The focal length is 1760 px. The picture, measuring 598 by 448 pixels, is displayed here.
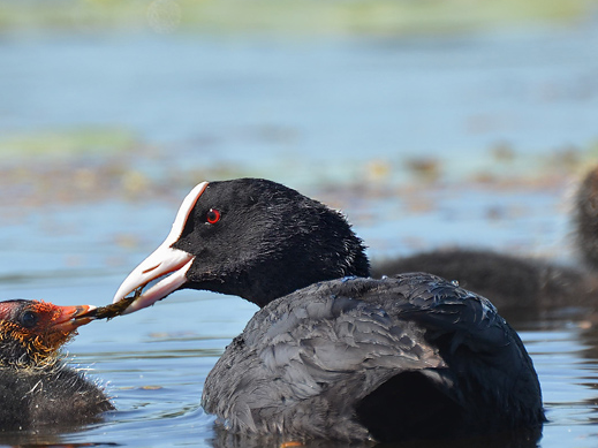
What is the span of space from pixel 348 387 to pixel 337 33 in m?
12.6

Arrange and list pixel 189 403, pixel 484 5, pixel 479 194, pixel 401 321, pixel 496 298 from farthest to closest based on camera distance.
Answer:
pixel 484 5, pixel 479 194, pixel 496 298, pixel 189 403, pixel 401 321

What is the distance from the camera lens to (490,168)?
451 inches

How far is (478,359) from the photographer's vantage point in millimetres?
5289

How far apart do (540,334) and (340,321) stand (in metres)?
2.68

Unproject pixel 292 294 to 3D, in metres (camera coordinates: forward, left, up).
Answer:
(5.76, 0.02, -0.23)

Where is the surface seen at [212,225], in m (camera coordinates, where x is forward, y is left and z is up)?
(6.47, 0.32, 0.00)

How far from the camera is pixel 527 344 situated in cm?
749

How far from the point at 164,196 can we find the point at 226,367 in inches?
199

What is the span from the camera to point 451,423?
5.36 m

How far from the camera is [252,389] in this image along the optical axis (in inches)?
219

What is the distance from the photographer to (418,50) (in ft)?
56.8

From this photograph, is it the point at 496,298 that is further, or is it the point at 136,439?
the point at 496,298

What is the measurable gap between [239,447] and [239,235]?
3.68ft

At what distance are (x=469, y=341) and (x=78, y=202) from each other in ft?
19.6

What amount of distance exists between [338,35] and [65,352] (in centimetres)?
1123

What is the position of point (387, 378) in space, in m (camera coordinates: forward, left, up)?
(5.05, -0.25, -0.44)

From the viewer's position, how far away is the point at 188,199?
648 centimetres

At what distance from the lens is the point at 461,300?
209 inches

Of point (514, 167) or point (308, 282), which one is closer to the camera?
point (308, 282)

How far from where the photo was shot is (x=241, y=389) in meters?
5.64

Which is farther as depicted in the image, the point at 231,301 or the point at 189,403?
the point at 231,301

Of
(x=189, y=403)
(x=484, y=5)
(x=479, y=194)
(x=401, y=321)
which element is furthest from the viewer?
(x=484, y=5)
